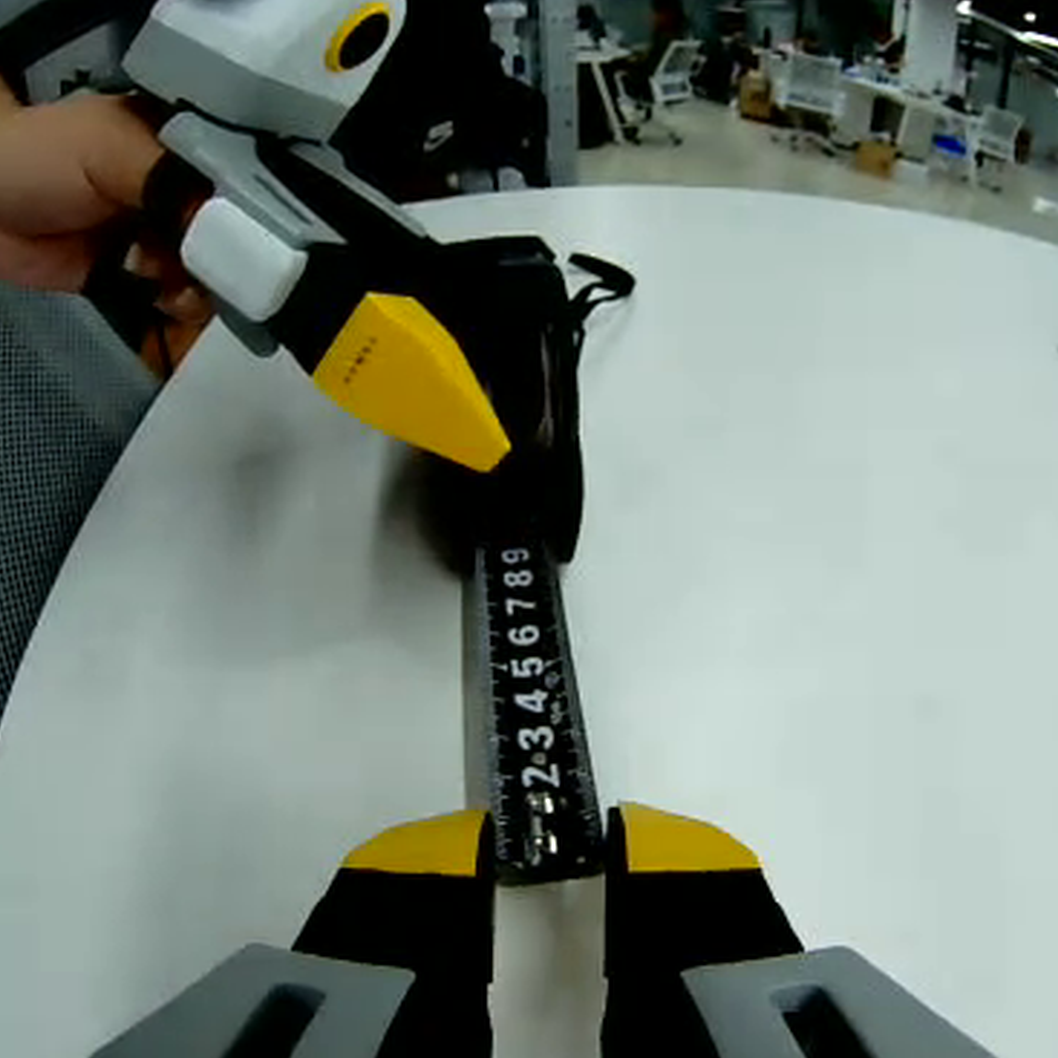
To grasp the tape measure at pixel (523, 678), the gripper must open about 2 centimetres.
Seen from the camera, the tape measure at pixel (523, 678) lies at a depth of 14 centimetres.
